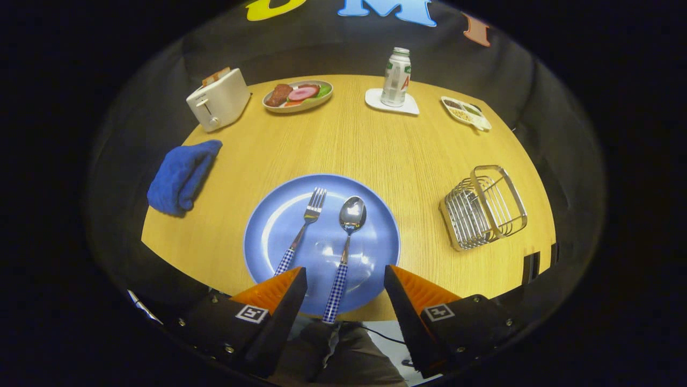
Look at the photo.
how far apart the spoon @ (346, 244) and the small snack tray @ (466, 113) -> approx. 50.7 cm
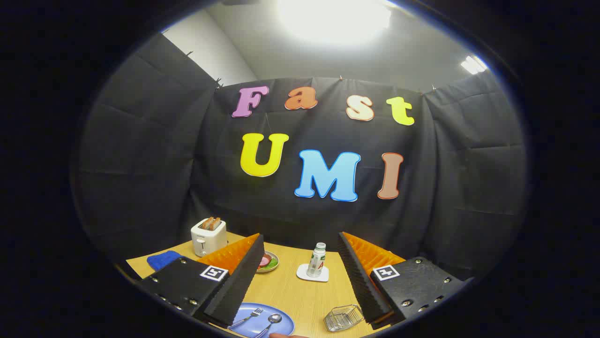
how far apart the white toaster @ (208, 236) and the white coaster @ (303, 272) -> approx. 39.3 cm
